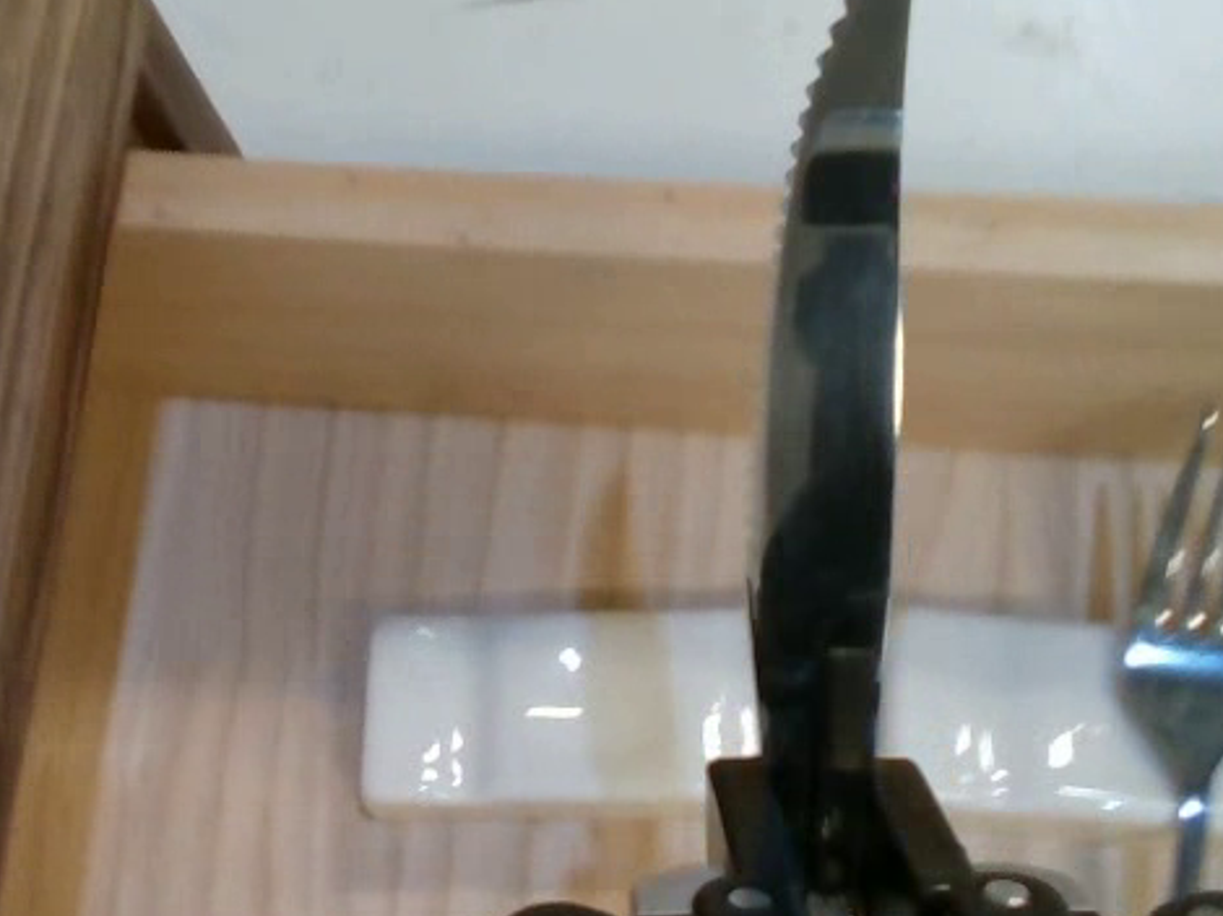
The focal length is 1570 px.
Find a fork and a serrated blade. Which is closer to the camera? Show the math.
Fork: at (1206, 636), depth ≈ 32.7 cm
Serrated blade: at (836, 331), depth ≈ 15.1 cm
Compare the depths: 15.1 < 32.7
Answer: serrated blade
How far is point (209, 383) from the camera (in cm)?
38.6
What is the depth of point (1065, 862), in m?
0.345
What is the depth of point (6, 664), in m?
0.266
